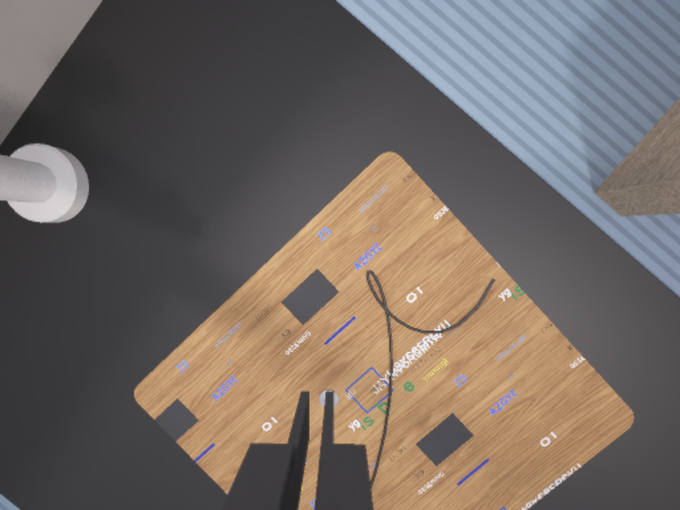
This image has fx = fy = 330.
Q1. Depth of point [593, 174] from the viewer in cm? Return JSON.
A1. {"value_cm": 128.1}

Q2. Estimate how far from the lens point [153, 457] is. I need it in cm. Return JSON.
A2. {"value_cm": 41.9}

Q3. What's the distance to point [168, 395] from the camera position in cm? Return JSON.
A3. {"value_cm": 41.1}

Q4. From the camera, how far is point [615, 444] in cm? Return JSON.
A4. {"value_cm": 39.6}

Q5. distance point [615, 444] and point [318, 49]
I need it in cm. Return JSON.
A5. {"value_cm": 58.8}

